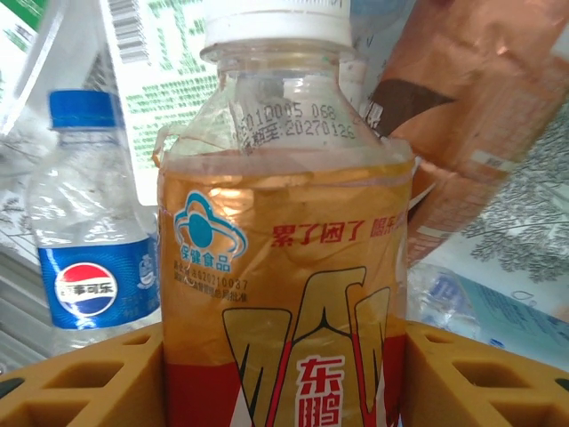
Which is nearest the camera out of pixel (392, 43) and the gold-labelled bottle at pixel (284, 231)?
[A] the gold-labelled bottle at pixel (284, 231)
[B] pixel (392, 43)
A
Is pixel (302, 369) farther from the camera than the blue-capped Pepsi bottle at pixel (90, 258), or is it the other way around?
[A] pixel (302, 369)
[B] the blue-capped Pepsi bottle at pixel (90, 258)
B
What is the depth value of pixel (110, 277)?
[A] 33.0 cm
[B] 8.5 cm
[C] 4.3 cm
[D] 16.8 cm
D
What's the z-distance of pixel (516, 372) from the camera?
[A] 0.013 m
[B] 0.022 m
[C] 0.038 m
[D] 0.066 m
D
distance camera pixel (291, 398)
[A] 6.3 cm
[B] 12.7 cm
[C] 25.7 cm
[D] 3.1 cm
A
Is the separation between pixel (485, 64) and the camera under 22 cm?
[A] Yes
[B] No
A
